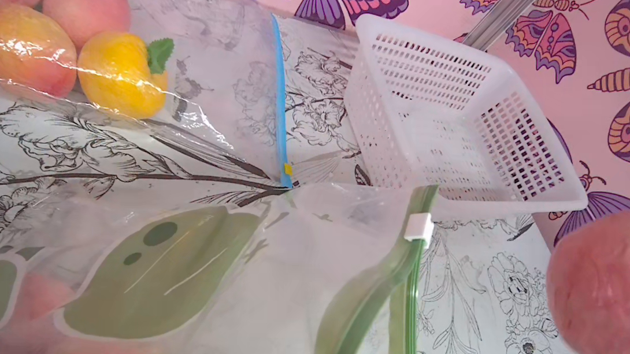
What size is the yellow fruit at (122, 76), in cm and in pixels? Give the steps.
Real size ≈ 6.3 cm
Edge pixels: (112, 110), (135, 35)
Size in the image = √((135 - 112)² + (110 - 35)²) = 78 px
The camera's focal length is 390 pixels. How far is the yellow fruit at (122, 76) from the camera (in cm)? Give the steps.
Distance = focal length × real size / size in the image = 390 × 6.3 / 78 = 31.5 cm
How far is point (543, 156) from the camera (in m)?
0.610
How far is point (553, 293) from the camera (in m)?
0.172
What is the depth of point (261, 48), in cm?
52.3
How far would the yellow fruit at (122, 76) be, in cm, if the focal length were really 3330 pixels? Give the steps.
Distance = focal length × real size / size in the image = 3330 × 6.3 / 78 = 269.0 cm
